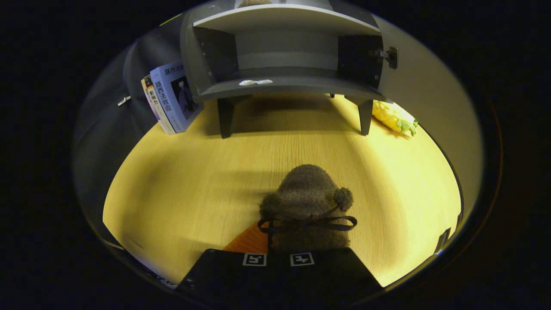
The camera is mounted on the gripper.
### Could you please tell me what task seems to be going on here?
The gripper seems to be handling a fuzzy brown plush item on a wooden surface in front of a small cabinet.

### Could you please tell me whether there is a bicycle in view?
No, there is no bicycle in view.

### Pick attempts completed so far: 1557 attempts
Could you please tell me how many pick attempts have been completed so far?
1557 attempts

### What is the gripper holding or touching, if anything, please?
Apparently a fuzzy brown plush item

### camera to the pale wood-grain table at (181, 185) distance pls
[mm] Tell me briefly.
About 219mm from the camera.

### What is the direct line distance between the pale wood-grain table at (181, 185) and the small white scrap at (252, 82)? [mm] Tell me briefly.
It comes to 254mm.

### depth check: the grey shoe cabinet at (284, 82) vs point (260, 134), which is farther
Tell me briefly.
The more distant is point (260, 134).

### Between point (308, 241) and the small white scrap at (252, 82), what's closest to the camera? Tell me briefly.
Point (308, 241) is in front.

